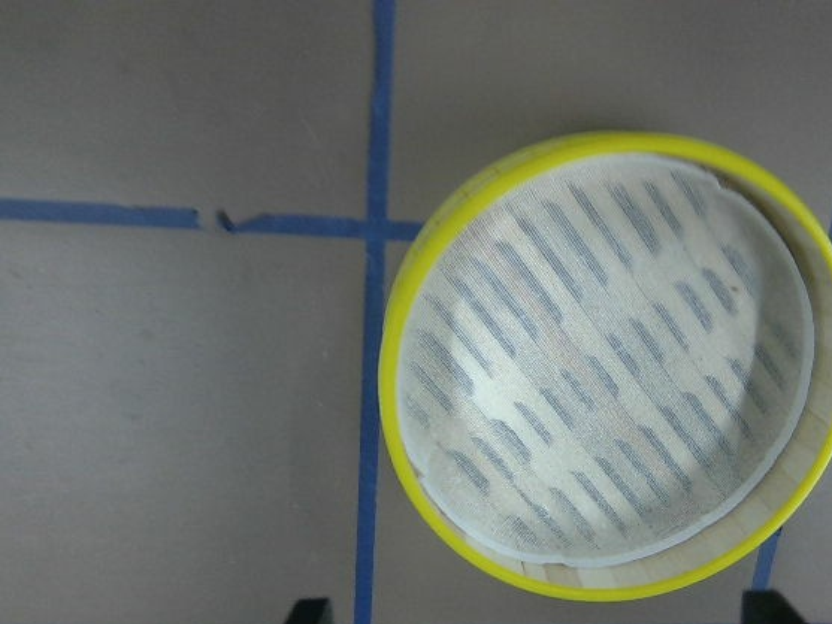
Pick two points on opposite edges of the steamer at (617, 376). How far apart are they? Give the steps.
True size ≈ 23.0 cm
Endpoints: (609, 601), (627, 133)
Size in pixels = sqrt((627 - 609)^2 + (601 - 133)^2) = 468 px
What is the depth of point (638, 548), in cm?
37.6
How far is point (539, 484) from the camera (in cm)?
36.5
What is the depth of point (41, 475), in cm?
36.4
